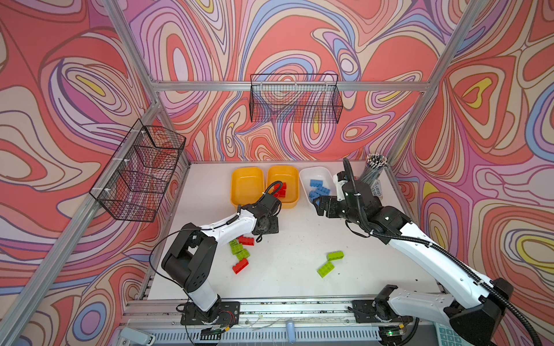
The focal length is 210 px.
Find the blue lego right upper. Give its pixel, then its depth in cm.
(313, 182), 110.9 cm
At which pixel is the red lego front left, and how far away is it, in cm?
(239, 267), 82.5 cm
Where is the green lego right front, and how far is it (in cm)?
(324, 272), 83.0 cm
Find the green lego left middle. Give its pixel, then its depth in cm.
(235, 249), 88.2 cm
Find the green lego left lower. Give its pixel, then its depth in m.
(244, 254), 0.866 m
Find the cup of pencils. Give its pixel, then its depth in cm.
(376, 162), 96.6 cm
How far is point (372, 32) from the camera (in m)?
0.810
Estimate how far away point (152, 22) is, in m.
0.764
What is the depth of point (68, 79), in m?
0.571
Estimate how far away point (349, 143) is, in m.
1.199
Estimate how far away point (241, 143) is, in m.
1.190
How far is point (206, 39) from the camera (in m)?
0.821
